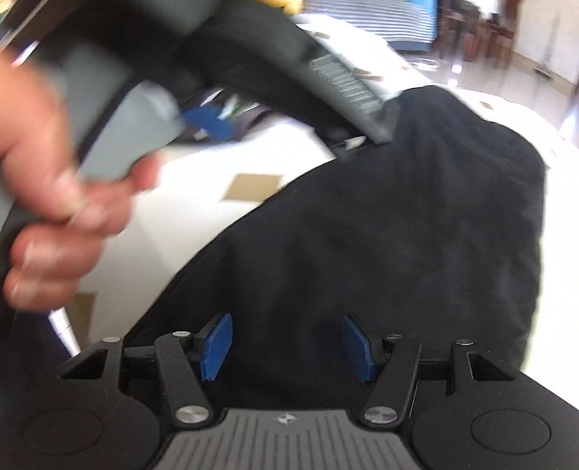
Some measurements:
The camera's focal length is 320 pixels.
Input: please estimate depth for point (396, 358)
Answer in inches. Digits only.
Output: 3.1
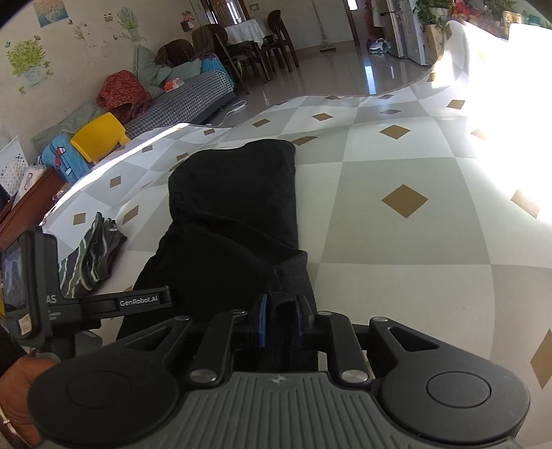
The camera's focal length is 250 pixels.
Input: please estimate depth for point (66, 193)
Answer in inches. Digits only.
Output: 27.4
